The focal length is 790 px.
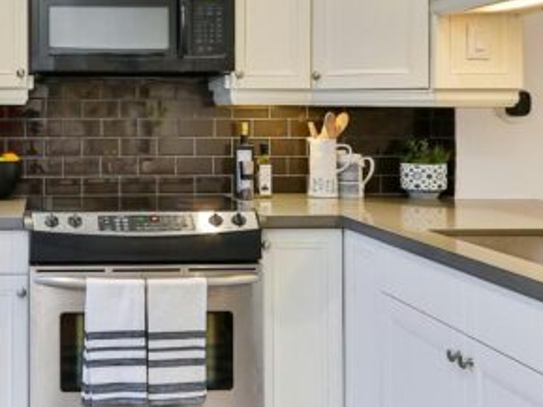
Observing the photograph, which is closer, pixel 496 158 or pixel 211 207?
pixel 211 207

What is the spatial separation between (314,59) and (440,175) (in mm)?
667

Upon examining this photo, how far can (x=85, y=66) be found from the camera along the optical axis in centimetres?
278

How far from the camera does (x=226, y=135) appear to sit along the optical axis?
10.6 feet

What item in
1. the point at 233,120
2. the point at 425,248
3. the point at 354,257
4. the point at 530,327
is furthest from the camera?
the point at 233,120

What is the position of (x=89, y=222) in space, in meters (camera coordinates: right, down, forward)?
(-0.59, 0.06, 2.54)

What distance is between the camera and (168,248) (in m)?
2.58

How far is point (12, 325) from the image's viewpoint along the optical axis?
256 centimetres

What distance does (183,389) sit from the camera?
2.59 metres

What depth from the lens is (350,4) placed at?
116 inches

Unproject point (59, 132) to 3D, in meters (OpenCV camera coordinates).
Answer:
(-0.85, -0.28, 3.06)

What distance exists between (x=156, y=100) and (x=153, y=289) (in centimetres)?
93

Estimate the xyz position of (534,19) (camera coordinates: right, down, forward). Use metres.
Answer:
(0.97, -0.71, 3.23)

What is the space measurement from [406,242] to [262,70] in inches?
38.5

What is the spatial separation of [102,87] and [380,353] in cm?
144

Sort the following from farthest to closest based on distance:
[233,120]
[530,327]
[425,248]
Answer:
[233,120]
[425,248]
[530,327]

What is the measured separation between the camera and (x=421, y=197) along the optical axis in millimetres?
3226

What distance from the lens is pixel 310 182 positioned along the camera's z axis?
10.3ft

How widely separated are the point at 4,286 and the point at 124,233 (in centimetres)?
45

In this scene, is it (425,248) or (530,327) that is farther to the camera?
(425,248)

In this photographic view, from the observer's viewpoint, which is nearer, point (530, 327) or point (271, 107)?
point (530, 327)

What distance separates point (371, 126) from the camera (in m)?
3.36

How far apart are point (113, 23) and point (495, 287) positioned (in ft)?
5.26
